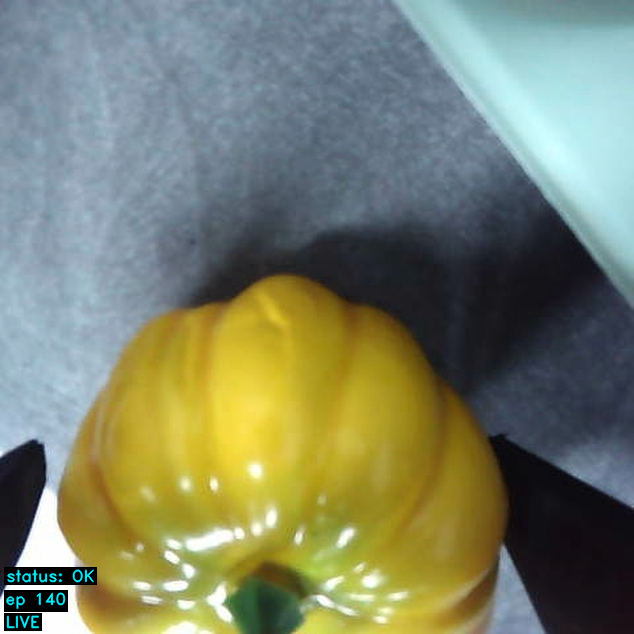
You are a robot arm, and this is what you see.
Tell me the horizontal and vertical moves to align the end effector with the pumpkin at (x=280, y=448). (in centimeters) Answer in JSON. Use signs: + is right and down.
{"right_cm": 0.1, "down_cm": -2.3}
